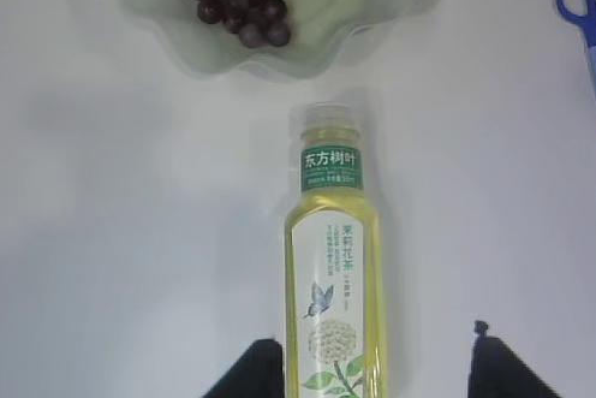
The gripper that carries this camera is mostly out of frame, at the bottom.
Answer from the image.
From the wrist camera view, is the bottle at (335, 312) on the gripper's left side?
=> yep
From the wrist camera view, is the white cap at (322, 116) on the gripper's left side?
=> yep
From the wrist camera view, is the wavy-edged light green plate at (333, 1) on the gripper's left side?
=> yep
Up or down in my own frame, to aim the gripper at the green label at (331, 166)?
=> Move the gripper down.
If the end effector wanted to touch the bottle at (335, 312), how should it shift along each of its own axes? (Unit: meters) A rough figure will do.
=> It's 0.02 meters to the left, 0.10 meters down and 0.21 meters forward.
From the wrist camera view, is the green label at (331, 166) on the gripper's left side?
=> yep
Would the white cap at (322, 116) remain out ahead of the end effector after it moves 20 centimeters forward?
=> yep
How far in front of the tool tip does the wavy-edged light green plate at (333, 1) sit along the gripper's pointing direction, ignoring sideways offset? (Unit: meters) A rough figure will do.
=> 0.38 meters along the approach axis.
